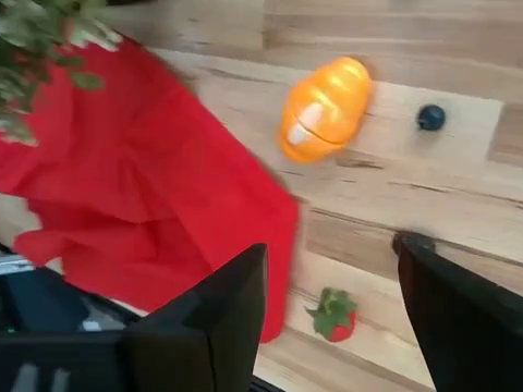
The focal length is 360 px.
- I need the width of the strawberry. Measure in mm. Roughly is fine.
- About 32 mm.
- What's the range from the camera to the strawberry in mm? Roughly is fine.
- About 258 mm.
